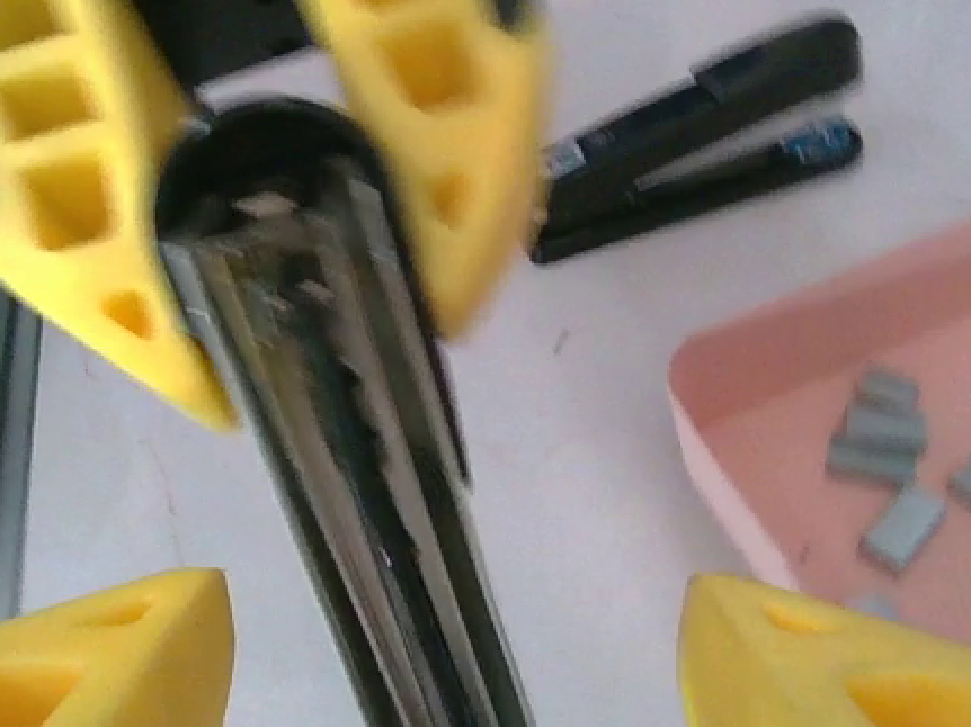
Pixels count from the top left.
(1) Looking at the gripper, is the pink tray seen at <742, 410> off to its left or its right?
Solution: Going by the photo, right.
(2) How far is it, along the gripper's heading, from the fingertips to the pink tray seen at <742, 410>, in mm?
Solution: 176 mm or so.
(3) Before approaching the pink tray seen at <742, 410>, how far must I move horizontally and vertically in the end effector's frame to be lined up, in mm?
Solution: Move 95 mm right and 92 mm down.
